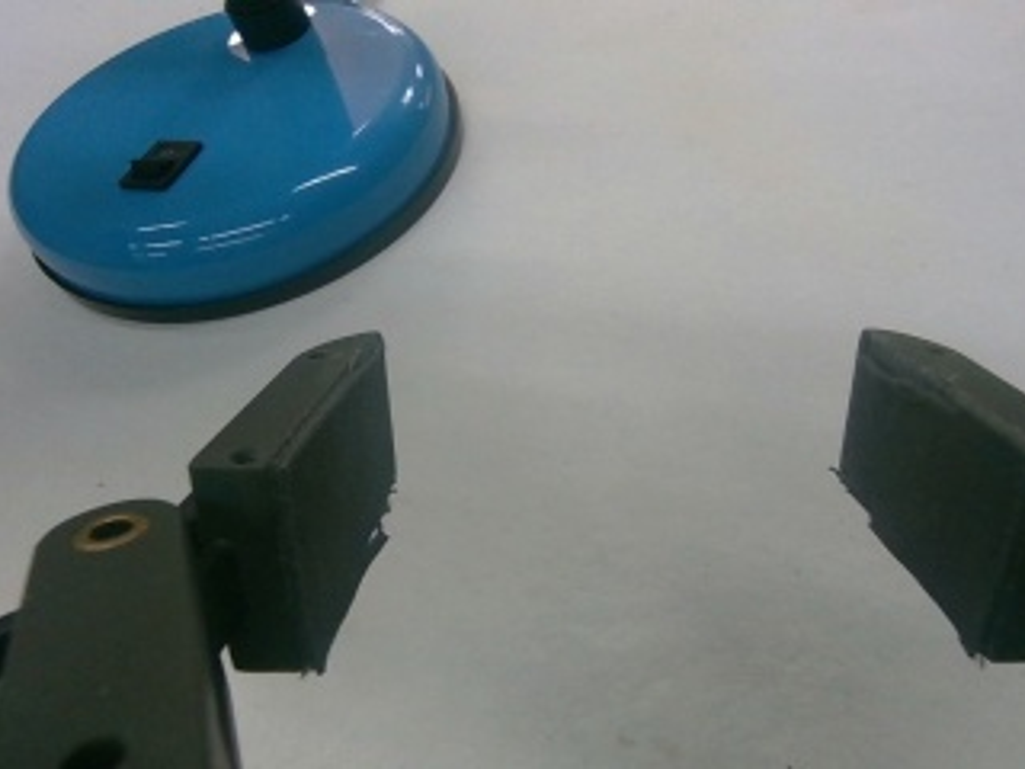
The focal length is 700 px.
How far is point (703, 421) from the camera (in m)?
0.16
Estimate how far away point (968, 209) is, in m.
0.19
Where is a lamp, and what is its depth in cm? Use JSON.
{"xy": [235, 152], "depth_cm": 20.1}
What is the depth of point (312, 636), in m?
0.07
